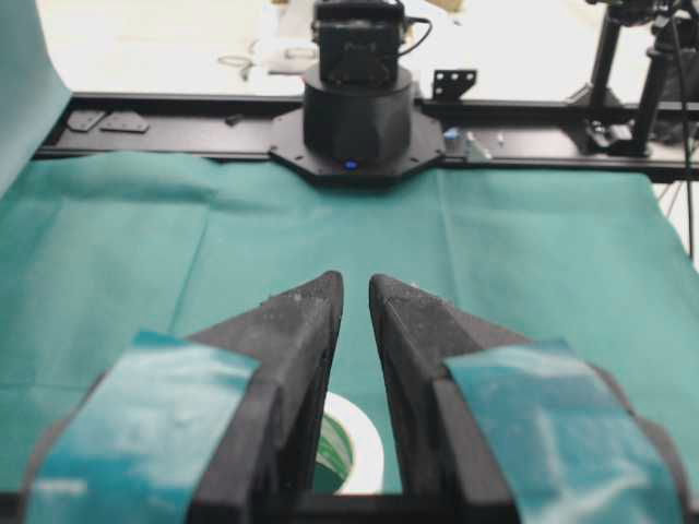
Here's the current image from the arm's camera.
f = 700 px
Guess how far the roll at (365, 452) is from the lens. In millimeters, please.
402 mm.
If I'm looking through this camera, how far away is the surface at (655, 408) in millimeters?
499 mm.
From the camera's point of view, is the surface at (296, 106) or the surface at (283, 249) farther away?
The surface at (296, 106).
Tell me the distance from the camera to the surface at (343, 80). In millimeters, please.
724 mm.
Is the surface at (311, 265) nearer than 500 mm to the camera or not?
No.
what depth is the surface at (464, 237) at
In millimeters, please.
682 mm.
